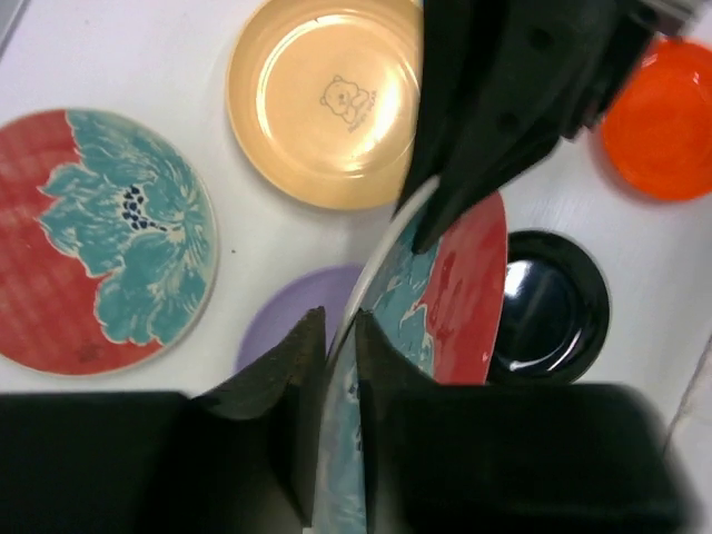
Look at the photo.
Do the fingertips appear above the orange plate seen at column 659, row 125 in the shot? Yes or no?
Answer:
No
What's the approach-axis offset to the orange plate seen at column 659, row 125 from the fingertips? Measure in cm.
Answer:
Approximately 28.6 centimetres
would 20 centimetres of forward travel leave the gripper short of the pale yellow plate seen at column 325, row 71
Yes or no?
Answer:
Yes
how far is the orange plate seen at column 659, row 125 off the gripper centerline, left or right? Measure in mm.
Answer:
Right by 296 millimetres
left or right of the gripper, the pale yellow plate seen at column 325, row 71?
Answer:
Left
